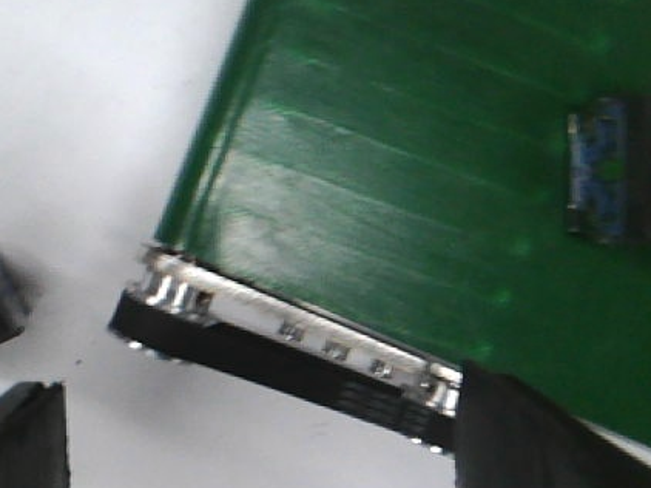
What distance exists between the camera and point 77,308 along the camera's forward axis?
25.7 cm

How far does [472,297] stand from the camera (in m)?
0.213

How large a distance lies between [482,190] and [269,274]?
0.063 metres

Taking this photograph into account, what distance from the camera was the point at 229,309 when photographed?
0.676 ft

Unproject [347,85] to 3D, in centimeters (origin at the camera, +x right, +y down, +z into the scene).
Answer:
(0.6, -4.2, 20.2)

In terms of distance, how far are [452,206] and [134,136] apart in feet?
0.374

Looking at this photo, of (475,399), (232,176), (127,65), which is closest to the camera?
(475,399)

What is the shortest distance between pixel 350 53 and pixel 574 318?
0.318ft

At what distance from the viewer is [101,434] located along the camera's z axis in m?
0.261

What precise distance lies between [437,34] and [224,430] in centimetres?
15.4

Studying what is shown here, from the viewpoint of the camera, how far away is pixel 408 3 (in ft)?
0.669

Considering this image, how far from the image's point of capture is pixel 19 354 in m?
0.254

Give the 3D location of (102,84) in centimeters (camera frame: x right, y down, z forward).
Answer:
(-7.6, -5.5, 25.4)

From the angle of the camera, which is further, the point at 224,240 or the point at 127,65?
the point at 127,65

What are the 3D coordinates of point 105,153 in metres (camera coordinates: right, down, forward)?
(-0.076, -0.031, 0.256)

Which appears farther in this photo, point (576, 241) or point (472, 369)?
point (576, 241)

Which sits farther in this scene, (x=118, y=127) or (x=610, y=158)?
(x=118, y=127)

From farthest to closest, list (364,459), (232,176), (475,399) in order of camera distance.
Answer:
(364,459), (232,176), (475,399)

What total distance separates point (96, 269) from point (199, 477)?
0.084 metres

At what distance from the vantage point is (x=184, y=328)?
0.635 feet

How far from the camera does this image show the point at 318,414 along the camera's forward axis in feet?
0.913

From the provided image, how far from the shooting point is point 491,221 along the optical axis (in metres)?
0.213

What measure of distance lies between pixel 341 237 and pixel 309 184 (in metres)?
0.017
